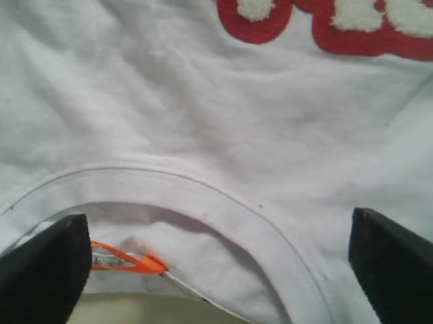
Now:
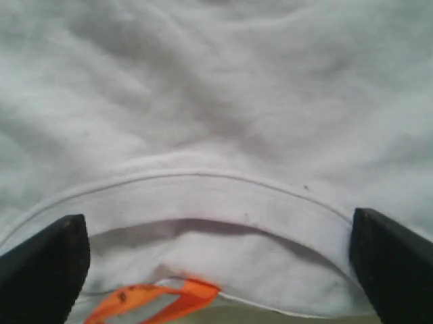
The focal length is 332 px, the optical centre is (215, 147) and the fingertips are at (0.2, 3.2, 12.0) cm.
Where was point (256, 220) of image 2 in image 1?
[213, 221]
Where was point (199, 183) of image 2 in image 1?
[180, 183]
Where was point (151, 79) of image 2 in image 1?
[166, 99]
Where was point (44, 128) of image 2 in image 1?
[85, 117]
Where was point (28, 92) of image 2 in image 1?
[83, 91]
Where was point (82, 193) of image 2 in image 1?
[94, 168]
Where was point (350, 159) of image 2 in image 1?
[301, 193]
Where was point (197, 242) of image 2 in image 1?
[161, 228]
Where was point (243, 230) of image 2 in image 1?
[201, 229]
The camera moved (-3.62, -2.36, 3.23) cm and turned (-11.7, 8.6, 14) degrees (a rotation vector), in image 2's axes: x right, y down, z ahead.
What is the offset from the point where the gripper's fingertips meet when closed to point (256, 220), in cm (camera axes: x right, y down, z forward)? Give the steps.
Same point in image 1: (213, 221)
Lens distortion: small
With the camera's turn undone = (213, 221) rotated by (11.7, -8.6, -14) degrees = (173, 157)
Shift in x = 173 − 256 = -83 px
Pixels from centre = 173 − 215 = -42 px
Depth = (focal length × move right − pixels from centre × move ahead) ÷ shift = (332 × (-3.62) − (-42) × 3.23) ÷ (-83) = (-1201.84 − (-135.66)) ÷ (-83) = -1066.18 ÷ (-83) = 12.8 cm
Right of the camera = (x − centre x) × depth ÷ focal length = (256 − 215) × 12.8 ÷ 332 = 1.6 cm
Down from the camera = (y − centre y) × depth ÷ focal length = (220 − 147) × 12.8 ÷ 332 = 2.8 cm
From the fingertips = (right, down, depth) − fingertips = (1.6, 2.8, 12.8) − (0.2, 3.2, 12.0) = (1.4, -0.4, 0.8) cm
Is that point where the fingertips would close? maybe
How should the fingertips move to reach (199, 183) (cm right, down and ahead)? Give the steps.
Same point in image 1: (180, 183)
Lens distortion: small
With the camera's turn undone = (180, 183) rotated by (11.7, -8.6, -14) degrees = (131, 129)
Shift in x = 131 − 199 = -68 px
Pixels from centre = 131 − 215 = -84 px
Depth = (focal length × move right − pixels from centre × move ahead) ÷ shift = (332 × (-3.62) − (-84) × 3.23) ÷ (-68) = (-1201.84 − (-271.32)) ÷ (-68) = -930.52 ÷ (-68) = 13.7 cm
Right of the camera = (x − centre x) × depth ÷ focal length = (199 − 215) × 13.7 ÷ 332 = -0.7 cm
Down from the camera = (y − centre y) × depth ÷ focal length = (183 − 147) × 13.7 ÷ 332 = 1.5 cm
From the fingertips = (right, down, depth) − fingertips = (-0.7, 1.5, 13.7) − (0.2, 3.2, 12.0) = (-0.9, -1.7, 1.7) cm
Is that point where the fingertips would close? no
